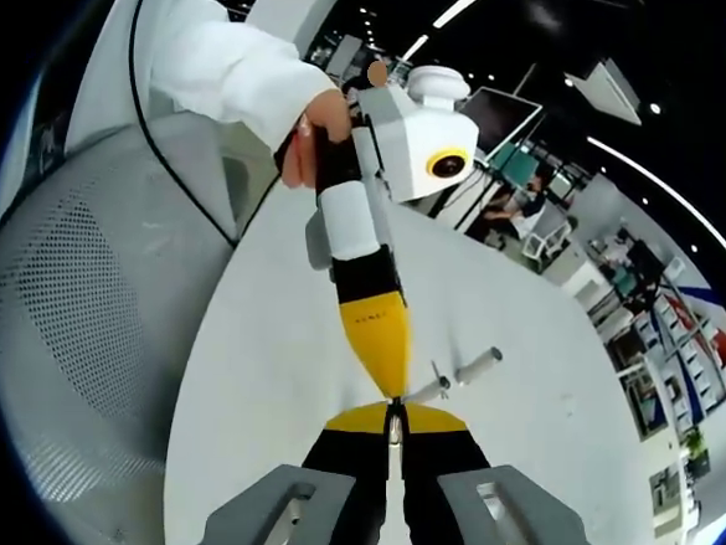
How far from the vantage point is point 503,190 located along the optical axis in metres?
2.144

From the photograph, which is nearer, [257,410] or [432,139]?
[432,139]

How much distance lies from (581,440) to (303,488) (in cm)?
54.4

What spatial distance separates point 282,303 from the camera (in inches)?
10.65

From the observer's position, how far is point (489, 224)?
86.36 inches

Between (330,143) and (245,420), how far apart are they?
20.4cm

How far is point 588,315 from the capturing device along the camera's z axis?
276.0 cm

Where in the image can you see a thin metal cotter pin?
(395, 435)

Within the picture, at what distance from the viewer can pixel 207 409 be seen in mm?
163

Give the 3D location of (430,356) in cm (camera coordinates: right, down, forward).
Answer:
(8.1, 10.2, 30.2)

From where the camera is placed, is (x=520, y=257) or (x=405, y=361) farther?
(x=520, y=257)

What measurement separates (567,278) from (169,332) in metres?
3.643

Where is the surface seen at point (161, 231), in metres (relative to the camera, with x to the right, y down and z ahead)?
(-0.193, -0.042, 0.197)

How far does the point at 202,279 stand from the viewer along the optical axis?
0.834 ft

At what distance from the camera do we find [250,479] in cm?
13.7

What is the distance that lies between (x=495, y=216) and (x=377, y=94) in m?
2.356

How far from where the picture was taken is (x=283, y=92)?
141mm

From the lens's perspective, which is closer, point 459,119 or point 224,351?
point 459,119
